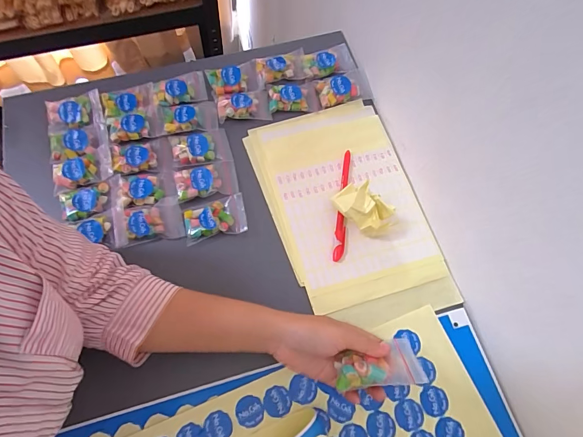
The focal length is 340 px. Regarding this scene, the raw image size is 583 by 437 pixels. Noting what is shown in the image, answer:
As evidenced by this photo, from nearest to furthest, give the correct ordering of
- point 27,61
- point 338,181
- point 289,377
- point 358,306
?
point 289,377
point 358,306
point 338,181
point 27,61

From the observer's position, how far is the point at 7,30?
727mm

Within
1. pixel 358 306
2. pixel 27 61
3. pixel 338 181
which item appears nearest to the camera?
pixel 358 306

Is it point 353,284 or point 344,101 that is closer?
point 353,284

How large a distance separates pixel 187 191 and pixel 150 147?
8.9cm

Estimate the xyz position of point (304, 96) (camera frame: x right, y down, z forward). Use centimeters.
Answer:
(1.7, -17.0, 48.0)

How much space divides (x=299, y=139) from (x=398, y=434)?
0.355 m

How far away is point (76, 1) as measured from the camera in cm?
73.6

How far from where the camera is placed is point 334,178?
0.449 metres

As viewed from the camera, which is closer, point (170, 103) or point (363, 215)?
point (363, 215)

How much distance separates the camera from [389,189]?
0.450 meters

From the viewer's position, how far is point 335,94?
48.2 cm

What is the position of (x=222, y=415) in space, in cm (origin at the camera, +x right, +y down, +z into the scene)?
(-7.1, 20.0, 34.3)

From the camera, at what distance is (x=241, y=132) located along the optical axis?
18.13 inches

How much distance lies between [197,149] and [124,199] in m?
0.109

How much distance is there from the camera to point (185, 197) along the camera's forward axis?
0.409 metres

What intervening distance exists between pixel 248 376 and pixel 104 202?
0.880ft

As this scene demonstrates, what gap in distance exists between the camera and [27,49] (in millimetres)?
778

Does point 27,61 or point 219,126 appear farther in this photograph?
point 27,61

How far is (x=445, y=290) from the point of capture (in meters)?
0.410

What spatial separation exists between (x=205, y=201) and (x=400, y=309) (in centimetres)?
26.0

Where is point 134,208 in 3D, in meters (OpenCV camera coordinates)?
(-0.189, -0.013, 0.397)

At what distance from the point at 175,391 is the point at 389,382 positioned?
214 millimetres
